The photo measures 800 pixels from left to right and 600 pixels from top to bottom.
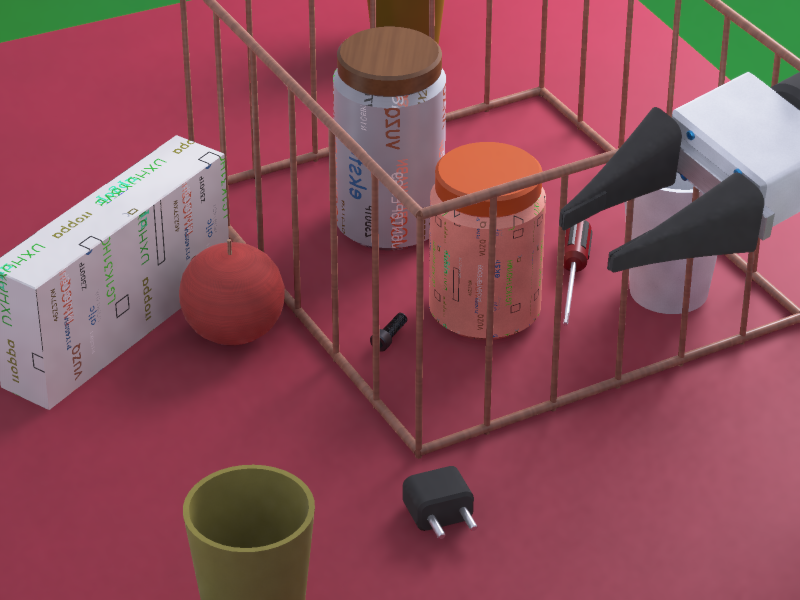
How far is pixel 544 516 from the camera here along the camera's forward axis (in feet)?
4.244

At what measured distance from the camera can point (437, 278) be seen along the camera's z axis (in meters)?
1.413

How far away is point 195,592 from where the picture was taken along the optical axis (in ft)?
4.080

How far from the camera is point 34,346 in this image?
4.413 ft

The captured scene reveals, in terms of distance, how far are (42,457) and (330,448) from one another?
0.167m

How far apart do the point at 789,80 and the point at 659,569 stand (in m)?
0.285

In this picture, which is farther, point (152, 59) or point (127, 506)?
point (152, 59)

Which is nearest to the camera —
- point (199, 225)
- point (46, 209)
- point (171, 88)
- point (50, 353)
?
point (50, 353)

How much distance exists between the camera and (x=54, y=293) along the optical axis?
4.374 ft

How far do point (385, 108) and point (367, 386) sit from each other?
0.591ft

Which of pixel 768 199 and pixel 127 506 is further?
pixel 127 506

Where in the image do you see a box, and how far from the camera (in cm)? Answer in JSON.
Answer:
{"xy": [107, 270], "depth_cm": 137.0}

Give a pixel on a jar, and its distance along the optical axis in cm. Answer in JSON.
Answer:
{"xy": [390, 127], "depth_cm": 144.2}

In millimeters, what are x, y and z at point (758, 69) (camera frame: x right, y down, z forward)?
(533, -343, 3424)

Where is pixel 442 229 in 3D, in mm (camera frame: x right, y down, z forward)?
(26, -42, 1387)

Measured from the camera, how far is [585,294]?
1.465 metres

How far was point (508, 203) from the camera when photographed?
4.478 feet

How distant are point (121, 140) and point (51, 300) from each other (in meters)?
0.301

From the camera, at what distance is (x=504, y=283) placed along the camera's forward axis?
1395 millimetres
